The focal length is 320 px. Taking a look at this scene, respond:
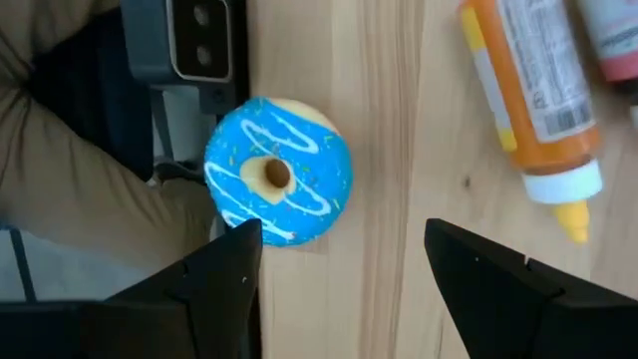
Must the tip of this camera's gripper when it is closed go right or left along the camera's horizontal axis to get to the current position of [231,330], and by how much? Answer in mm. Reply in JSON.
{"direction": "left", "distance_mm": 31}

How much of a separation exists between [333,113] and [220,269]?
0.427 feet

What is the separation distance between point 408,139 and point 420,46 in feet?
0.155

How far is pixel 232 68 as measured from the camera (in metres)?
0.176

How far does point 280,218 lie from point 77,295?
1.853 meters

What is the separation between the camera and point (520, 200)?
168mm

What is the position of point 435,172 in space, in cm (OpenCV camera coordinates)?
(6.4, -0.3, 17.6)

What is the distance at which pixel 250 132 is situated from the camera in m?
0.167

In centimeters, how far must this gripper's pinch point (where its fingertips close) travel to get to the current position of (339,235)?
9.4

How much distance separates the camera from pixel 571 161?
13.2cm

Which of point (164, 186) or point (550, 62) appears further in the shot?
point (164, 186)

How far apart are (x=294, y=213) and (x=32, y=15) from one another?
51.5 cm

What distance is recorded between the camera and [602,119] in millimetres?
150

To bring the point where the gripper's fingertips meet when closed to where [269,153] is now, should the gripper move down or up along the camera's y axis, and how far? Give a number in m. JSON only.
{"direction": "up", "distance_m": 0.031}

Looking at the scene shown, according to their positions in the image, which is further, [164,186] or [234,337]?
[164,186]

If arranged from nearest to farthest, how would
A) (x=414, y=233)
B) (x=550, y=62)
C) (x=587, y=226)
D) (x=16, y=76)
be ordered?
(x=550, y=62), (x=587, y=226), (x=414, y=233), (x=16, y=76)

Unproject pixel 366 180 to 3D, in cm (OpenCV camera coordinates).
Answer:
(2.8, 0.2, 18.8)

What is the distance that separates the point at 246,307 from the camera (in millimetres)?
90

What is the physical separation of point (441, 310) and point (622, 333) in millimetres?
163

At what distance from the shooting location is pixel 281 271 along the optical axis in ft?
0.719

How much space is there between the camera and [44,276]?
156.3 centimetres

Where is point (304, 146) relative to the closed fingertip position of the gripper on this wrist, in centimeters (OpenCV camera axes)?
(-1.7, -3.4, 5.4)

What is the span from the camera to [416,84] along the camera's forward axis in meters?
0.168

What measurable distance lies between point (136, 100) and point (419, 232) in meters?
0.546

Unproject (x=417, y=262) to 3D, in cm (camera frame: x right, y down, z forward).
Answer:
(5.9, 5.1, 19.1)

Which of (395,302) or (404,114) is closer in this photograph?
(404,114)

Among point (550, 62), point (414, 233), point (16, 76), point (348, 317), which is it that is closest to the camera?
point (550, 62)
